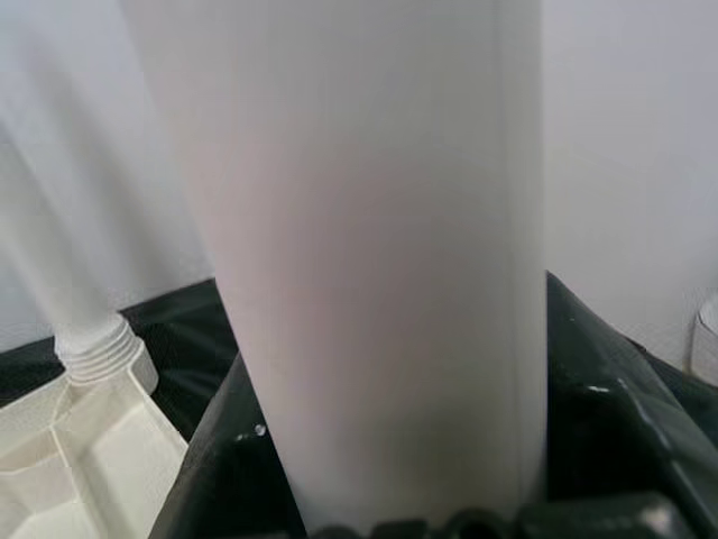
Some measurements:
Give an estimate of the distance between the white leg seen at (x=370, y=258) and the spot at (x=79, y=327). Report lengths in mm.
Approx. 327 millimetres.
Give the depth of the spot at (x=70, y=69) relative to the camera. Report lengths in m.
Approx. 0.368 metres.
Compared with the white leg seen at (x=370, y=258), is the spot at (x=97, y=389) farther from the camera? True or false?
True.
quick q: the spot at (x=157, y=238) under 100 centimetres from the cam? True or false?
True.
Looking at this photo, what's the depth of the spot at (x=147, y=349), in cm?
Approx. 36.2 centimetres.
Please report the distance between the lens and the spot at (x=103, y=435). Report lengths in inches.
Approx. 12.8 inches.
